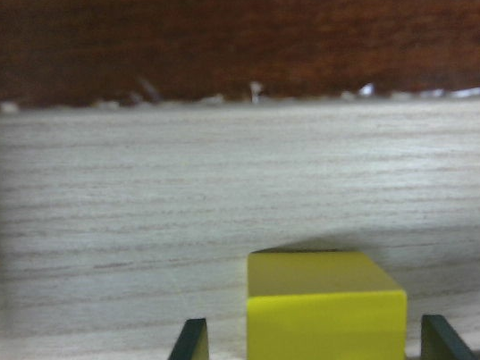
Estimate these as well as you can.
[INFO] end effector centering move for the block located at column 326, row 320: Right: 0 centimetres, up: 2 centimetres
